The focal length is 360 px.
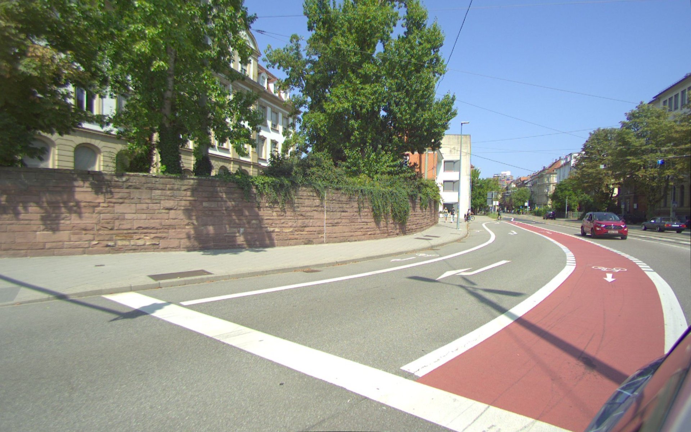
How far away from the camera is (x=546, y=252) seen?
1391 centimetres

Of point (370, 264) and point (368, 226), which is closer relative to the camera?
point (370, 264)

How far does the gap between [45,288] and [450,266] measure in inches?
365

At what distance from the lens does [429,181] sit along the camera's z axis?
32561 mm

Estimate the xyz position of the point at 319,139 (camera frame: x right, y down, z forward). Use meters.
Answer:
(-1.86, -6.02, 30.68)

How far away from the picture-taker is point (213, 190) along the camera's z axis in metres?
11.9

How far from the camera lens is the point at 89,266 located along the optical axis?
27.8 ft

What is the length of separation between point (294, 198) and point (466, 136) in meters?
52.9

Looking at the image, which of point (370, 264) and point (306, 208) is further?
point (306, 208)

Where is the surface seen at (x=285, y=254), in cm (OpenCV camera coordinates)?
(-176, 132, 1149)

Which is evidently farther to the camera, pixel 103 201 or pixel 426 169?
pixel 426 169

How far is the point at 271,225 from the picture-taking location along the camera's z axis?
1329cm

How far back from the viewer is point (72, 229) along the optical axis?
10075 millimetres

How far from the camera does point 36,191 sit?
969cm

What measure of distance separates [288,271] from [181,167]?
5757mm

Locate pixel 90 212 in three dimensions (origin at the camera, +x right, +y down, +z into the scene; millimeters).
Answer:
(-7168, 23, 10224)

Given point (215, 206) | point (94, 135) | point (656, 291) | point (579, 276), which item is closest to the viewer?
point (656, 291)

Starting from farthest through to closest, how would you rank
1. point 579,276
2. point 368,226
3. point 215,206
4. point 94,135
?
point 94,135
point 368,226
point 215,206
point 579,276

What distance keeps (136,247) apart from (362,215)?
31.0 ft

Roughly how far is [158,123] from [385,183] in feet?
40.4

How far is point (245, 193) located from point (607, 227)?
21.4m

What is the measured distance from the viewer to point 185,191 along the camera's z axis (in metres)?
11.5

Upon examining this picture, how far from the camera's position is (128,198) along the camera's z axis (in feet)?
35.0
